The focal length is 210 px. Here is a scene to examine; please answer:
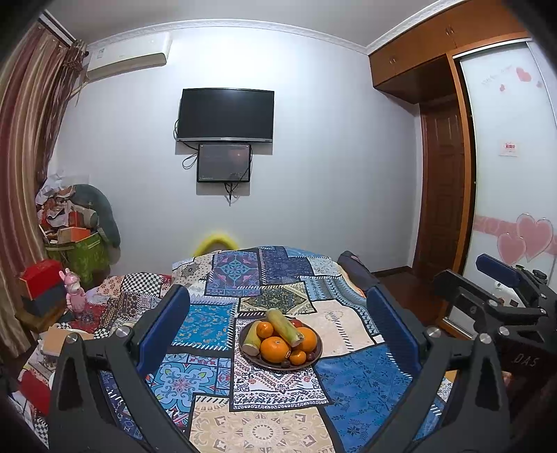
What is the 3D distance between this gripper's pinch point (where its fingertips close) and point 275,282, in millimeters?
682

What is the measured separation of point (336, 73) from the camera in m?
1.615

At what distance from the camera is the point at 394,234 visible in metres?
2.096

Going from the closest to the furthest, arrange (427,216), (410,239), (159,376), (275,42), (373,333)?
1. (159,376)
2. (373,333)
3. (275,42)
4. (427,216)
5. (410,239)

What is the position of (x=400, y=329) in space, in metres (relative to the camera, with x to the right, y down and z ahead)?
(0.055, 0.047, 0.077)

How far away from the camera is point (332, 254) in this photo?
6.350 ft

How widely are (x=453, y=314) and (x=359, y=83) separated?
218.8cm

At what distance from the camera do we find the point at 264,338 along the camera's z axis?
42.7 centimetres

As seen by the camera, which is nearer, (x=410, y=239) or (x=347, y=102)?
(x=347, y=102)

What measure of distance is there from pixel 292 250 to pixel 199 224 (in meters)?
0.888

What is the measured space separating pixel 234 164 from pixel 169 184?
1.763 feet

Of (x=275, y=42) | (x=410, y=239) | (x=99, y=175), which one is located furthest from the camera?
(x=410, y=239)

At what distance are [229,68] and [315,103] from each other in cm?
80.7

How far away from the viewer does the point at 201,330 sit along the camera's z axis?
470mm

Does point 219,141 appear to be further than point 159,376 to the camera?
Yes

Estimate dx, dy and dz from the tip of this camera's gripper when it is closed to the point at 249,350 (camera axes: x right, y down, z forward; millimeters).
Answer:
(-62, 224, 254)

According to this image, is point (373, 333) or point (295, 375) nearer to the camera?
point (295, 375)

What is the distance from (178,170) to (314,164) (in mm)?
1093

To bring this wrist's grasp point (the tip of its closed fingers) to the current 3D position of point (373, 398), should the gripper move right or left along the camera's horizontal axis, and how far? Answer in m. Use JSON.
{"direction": "right", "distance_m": 0.175}

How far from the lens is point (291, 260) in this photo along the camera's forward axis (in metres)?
0.923

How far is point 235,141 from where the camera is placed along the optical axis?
1.492 metres

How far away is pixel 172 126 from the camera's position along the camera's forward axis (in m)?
1.387

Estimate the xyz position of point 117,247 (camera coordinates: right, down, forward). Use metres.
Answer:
(-1.370, 0.188, 1.422)

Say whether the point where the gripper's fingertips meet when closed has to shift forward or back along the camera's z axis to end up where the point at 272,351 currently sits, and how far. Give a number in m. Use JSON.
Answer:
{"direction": "forward", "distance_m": 0.249}

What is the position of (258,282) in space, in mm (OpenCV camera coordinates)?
(-81, 216, 782)

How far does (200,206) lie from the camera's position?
5.134ft

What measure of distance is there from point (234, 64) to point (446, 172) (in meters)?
2.239
